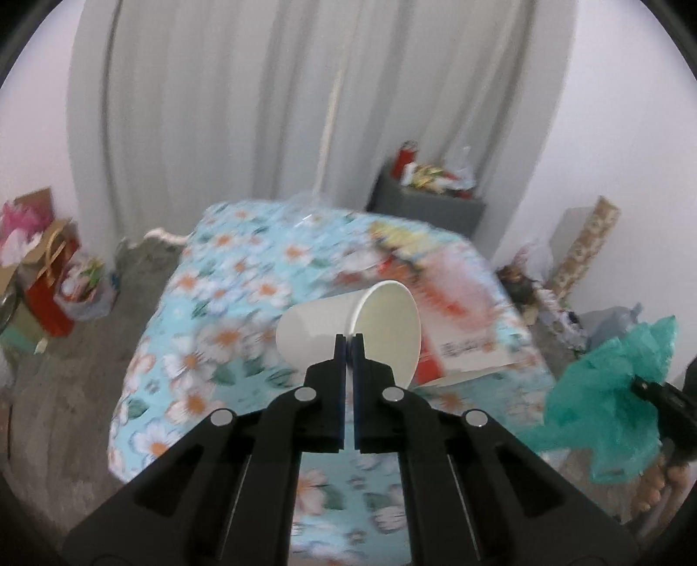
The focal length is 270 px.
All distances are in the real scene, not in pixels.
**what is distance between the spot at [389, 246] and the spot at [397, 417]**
~0.259 m

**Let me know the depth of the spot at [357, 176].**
~1.194 m

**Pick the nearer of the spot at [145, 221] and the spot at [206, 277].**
the spot at [206, 277]

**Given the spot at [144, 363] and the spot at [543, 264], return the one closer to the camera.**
the spot at [144, 363]

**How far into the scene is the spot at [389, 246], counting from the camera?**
~0.317 m

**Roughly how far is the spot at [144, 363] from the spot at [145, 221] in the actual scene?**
~1.202 m

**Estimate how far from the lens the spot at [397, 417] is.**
~0.073 m

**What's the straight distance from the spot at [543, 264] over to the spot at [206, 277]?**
~1.743 m

